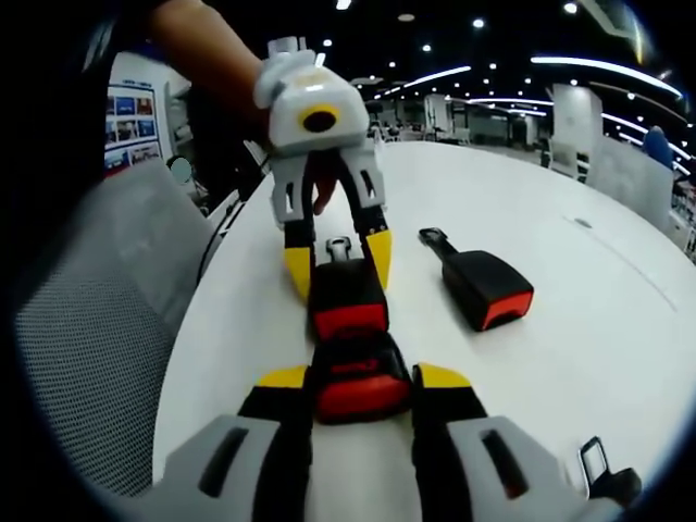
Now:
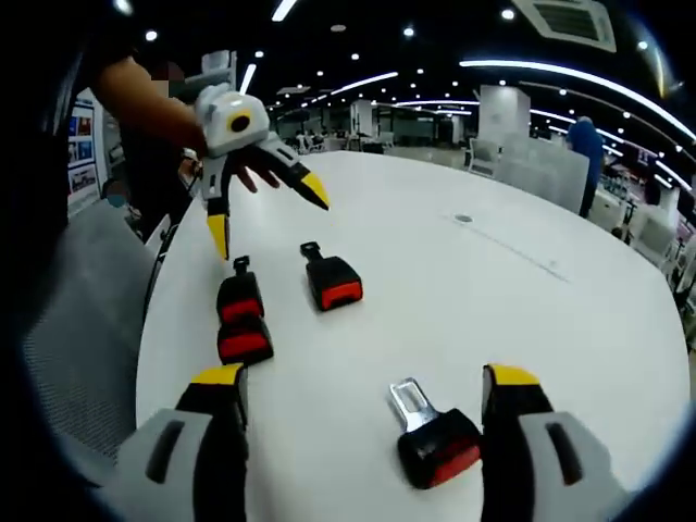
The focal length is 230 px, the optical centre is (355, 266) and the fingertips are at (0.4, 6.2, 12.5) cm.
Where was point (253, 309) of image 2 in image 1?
[376, 323]
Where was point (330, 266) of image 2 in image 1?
[488, 267]
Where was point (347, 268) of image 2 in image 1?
[511, 271]
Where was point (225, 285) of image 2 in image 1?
[319, 275]
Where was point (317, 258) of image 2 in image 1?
[450, 251]
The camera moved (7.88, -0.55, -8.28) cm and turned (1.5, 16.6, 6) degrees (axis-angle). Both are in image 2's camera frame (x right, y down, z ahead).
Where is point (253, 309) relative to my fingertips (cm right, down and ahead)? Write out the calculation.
In image 1: (376, 323)
Lens distortion: too large to triangulate
Estimated depth ≈ 21.0 cm
Right of the camera ≈ -10.1 cm
Down from the camera ≈ 4.2 cm
From the fingertips = (right, down, depth) - fingertips = (-10.1, 4.2, 21.0) - (0.4, 6.2, 12.5) = (-10.5, -2.0, 8.5) cm
If I closed now, would that point be between the fingertips? no
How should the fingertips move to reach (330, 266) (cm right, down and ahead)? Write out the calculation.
In image 1: (488, 267)
Lens distortion: too large to triangulate
Estimated depth ≈ 25.6 cm
Right of the camera = (x - centre x) · depth / focal length = (330 - 355) · 25.6 / 230 = -2.8 cm
Down from the camera = (y - centre y) · depth / focal length = (266 - 266) · 25.6 / 230 = 0.0 cm
From the fingertips = (right, down, depth) - fingertips = (-2.8, 0.0, 25.6) - (0.4, 6.2, 12.5) = (-3.2, -6.2, 13.1) cm
If I closed now, would that point be between the fingertips? no
